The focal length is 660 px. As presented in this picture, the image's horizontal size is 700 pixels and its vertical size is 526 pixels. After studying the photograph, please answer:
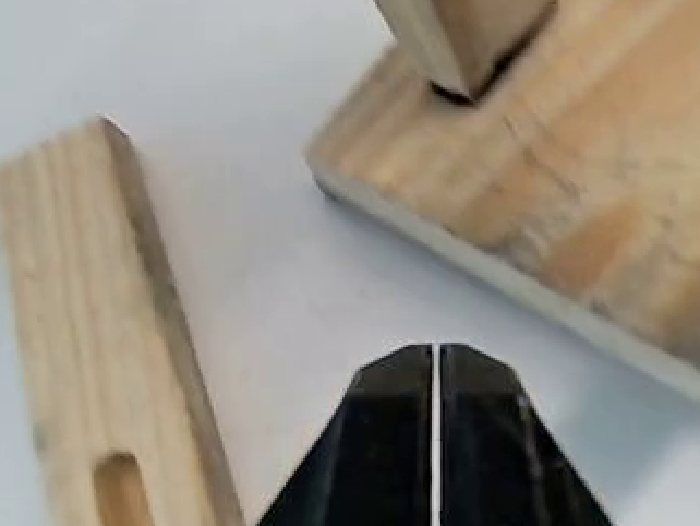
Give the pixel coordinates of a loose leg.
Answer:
[118,468]

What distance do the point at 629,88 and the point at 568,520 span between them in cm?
12.5

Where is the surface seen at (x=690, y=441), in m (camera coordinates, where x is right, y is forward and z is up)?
(0.082, 0.149, -0.043)

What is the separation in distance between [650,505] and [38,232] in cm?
18.1

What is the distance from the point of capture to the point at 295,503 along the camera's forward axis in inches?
2.59

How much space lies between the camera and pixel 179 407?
170mm

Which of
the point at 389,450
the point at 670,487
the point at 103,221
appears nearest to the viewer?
the point at 389,450

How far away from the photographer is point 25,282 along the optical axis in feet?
0.644

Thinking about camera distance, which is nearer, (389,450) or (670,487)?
(389,450)

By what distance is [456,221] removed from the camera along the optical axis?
0.159 meters

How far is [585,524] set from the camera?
0.060 metres

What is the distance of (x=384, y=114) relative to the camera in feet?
0.585

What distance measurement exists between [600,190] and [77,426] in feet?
0.469

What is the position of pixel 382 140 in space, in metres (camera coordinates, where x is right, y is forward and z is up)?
(0.009, 0.175, 0.032)

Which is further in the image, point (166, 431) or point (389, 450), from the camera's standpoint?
point (166, 431)

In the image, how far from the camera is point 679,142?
0.479 ft

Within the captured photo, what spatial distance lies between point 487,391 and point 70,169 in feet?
0.555

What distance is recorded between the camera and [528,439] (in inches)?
2.72
